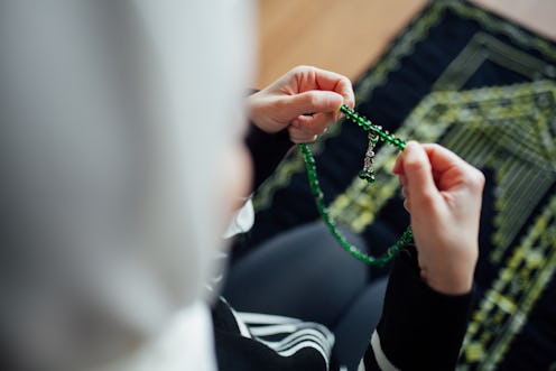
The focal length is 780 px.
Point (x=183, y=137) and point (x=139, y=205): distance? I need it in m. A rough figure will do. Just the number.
0.04

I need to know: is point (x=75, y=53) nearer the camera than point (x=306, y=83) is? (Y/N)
Y

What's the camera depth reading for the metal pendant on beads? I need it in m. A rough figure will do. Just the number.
0.60

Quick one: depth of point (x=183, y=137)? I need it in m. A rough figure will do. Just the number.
0.37

